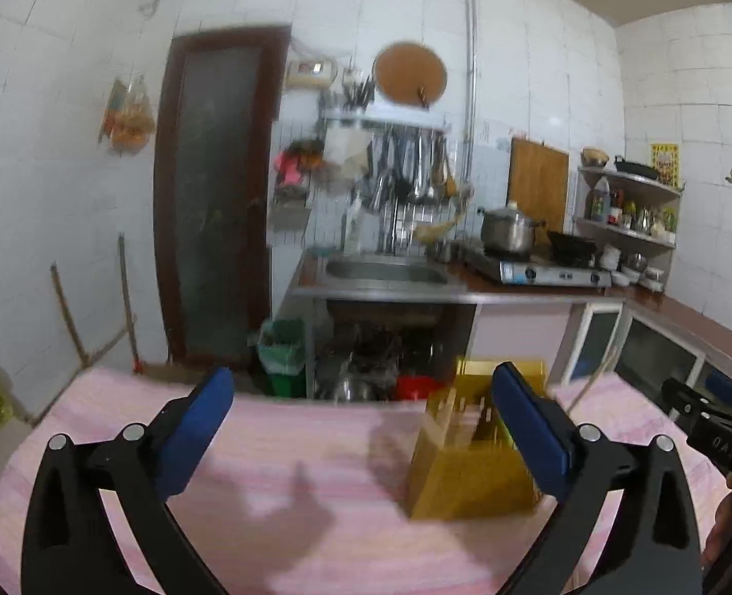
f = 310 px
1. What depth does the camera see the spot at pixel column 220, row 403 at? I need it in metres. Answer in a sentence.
The estimated depth of the spot at pixel column 220, row 403 from the camera is 0.096 metres.
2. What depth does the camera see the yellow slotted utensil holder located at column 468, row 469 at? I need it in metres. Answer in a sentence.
The estimated depth of the yellow slotted utensil holder located at column 468, row 469 from the camera is 0.235 metres.
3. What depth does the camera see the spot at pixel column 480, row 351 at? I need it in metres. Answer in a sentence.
The estimated depth of the spot at pixel column 480, row 351 from the camera is 1.159 metres.
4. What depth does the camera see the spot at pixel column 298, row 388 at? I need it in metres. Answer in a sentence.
The estimated depth of the spot at pixel column 298, row 388 from the camera is 1.288 metres.
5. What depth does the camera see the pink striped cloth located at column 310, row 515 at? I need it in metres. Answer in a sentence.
The estimated depth of the pink striped cloth located at column 310, row 515 from the camera is 0.268 metres.
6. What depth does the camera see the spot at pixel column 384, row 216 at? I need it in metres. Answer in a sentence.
The estimated depth of the spot at pixel column 384, row 216 from the camera is 1.423 metres.
